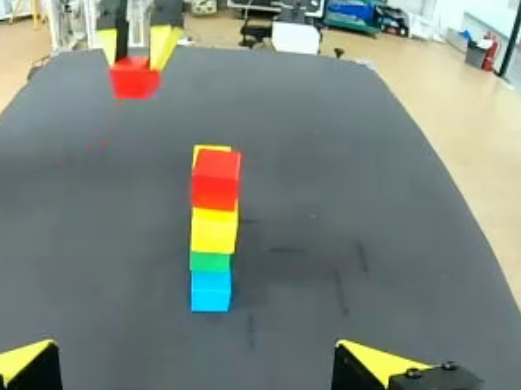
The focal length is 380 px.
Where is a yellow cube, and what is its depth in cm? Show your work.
Location: (212, 226)
Edge pixels: (192, 230), (237, 230)
Size in the image = 237 - 192 = 45 px
True size ~ 3.1 cm
Depth = focal length * true size / size in the image = 380 * 3.1 / 45 = 26.2 cm
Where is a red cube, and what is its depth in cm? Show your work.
Location: (217, 172)
Edge pixels: (214, 207), (217, 150)
Size in the image = sqrt((217 - 214)**2 + (207 - 150)**2) = 57 px
True size ~ 3.9 cm
Depth = focal length * true size / size in the image = 380 * 3.9 / 57 = 26.0 cm
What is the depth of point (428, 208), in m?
0.398
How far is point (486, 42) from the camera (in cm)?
305.2
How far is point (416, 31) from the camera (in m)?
3.611
